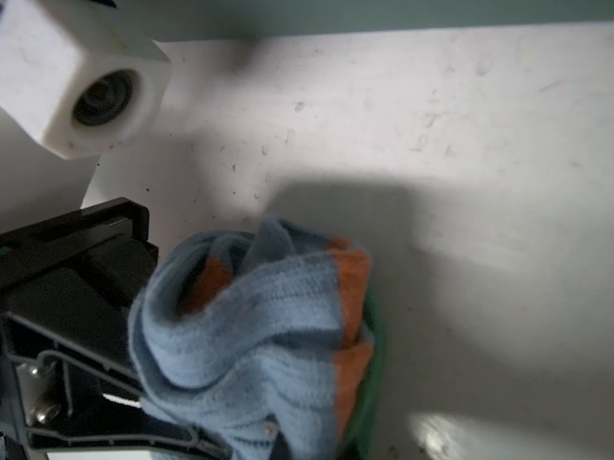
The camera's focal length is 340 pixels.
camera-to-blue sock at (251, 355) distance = 7.9 cm
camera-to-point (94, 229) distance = 13.4 cm
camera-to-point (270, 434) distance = 8.0 cm
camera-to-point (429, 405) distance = 8.8 cm
